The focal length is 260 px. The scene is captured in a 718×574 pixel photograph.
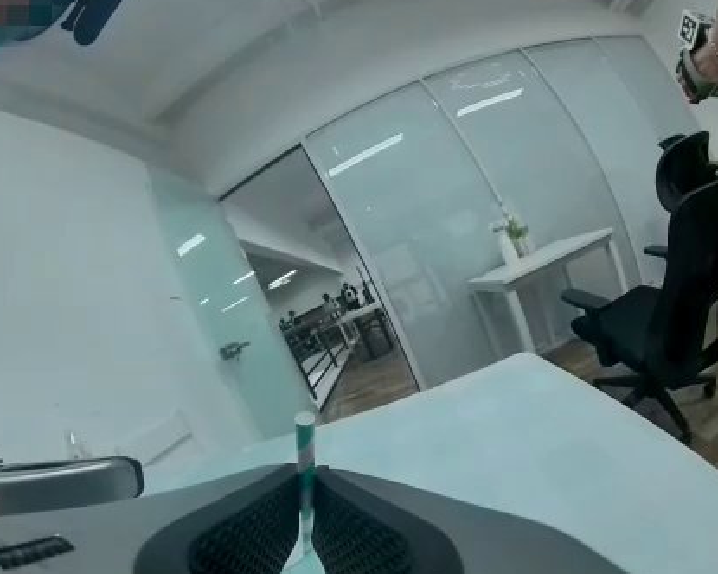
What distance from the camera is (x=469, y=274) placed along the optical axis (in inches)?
73.56

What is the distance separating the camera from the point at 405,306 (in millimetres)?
1919

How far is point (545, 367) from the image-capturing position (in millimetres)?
351

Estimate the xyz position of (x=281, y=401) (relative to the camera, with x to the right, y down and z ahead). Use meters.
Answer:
(-0.527, 0.796, 1.637)

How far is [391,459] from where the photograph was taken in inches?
11.70

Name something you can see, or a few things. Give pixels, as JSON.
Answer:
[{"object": "green-and-white striped straw", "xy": [305, 452]}]

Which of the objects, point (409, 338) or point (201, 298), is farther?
point (409, 338)

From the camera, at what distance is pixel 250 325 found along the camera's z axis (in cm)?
173.2

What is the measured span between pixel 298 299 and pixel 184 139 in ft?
7.17

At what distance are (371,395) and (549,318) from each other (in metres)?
1.70

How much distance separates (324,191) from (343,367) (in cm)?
268.6

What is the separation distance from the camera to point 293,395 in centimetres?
182.9

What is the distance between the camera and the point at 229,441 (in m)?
1.04

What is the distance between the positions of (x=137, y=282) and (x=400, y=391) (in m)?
2.20

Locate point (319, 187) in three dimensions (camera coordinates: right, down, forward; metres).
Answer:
(-0.319, -0.856, 2.203)

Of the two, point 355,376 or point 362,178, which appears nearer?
point 362,178

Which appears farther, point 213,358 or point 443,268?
point 443,268

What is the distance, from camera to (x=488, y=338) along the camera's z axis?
71.54 inches
